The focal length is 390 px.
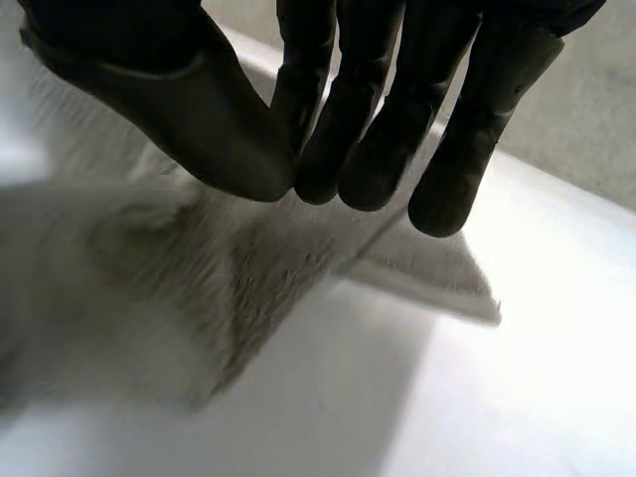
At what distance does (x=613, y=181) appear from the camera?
590 millimetres

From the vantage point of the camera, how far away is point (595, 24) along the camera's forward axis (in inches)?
21.36

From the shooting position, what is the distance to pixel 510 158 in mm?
626

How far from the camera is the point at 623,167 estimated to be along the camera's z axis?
57.8 cm

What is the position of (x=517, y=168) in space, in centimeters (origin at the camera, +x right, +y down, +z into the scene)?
(30.8, -10.2, 59.2)

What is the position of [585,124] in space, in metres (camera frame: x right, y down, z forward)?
(0.409, -0.167, 0.584)

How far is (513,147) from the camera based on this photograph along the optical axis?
25.24 inches

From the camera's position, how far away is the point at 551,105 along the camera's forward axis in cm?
59.8

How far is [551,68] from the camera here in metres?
0.582

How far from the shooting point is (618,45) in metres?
0.538

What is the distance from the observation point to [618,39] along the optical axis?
21.12 inches
